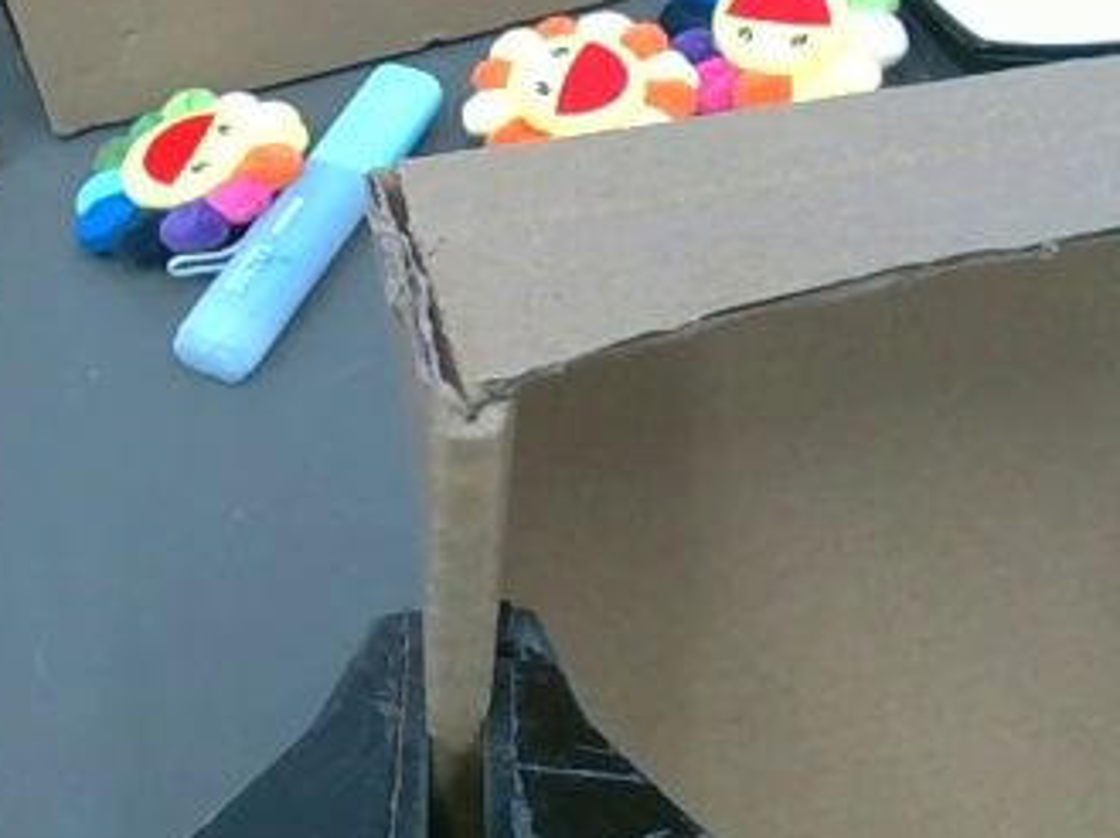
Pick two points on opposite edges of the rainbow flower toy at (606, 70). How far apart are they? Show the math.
Real size ≈ 6.2 cm
Opposite edges: (476, 89), (685, 59)
Apparent size = √((685 − 476)² + (89 − 59)²) = 211 px
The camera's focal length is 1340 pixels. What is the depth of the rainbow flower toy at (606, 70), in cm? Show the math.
Distance = focal length × real size ÷ apparent size = 1340 × 6.2 ÷ 211 = 39.4 cm
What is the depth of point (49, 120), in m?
0.424
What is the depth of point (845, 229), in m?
0.120
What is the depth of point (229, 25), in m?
0.405
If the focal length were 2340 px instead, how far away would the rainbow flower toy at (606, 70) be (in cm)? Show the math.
Distance = focal length × real size ÷ apparent size = 2340 × 6.2 ÷ 211 = 68.8 cm
